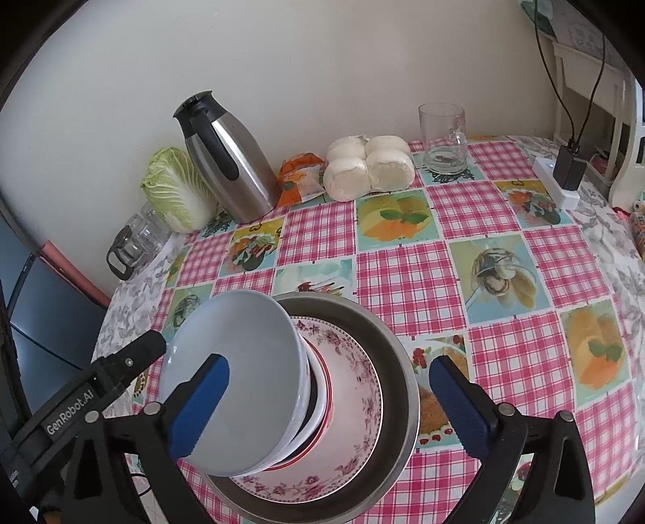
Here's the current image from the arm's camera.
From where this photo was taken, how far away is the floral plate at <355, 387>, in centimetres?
about 20.8 cm
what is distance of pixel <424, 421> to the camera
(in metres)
about 0.199 m
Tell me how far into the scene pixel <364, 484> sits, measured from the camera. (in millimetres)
about 140 mm
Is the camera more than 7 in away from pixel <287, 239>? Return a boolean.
true
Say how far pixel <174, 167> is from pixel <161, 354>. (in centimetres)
about 43.4 cm
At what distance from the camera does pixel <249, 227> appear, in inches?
about 18.2 in
